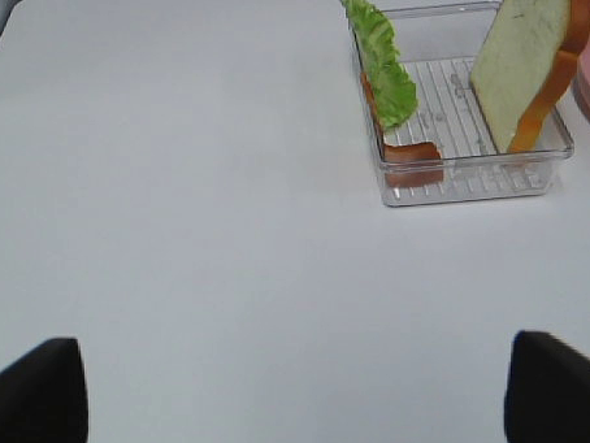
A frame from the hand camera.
If I'm looking through this camera, how far away is point column 400, row 114? I need it in centimeters. Just the number.
Answer: 53.1
I want to know how far point column 161, row 39 is from the camera. I need it in centimeters. Just the number.
Answer: 62.7
Identify whichever of point column 456, row 153 and point column 545, row 294 lies farther from the camera.
Answer: point column 456, row 153
How far into the scene is point column 539, row 121, counting from the camera? I need it in centimeters. Just the number.
Answer: 46.0
